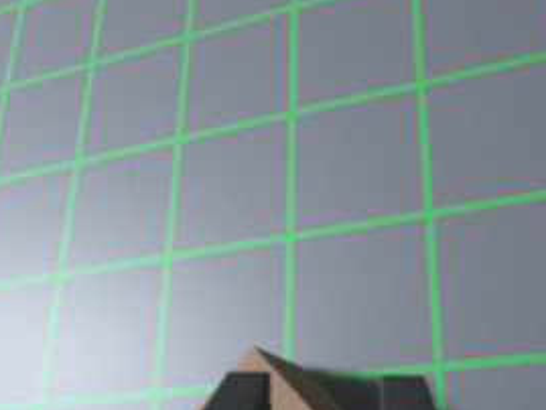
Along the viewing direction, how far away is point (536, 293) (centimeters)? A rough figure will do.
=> 17cm
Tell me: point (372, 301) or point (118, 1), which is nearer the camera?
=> point (372, 301)
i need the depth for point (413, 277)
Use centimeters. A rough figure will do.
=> 19cm
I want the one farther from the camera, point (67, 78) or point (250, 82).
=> point (67, 78)
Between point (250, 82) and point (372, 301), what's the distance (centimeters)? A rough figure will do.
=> 10cm
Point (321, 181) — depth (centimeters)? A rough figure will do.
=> 21cm
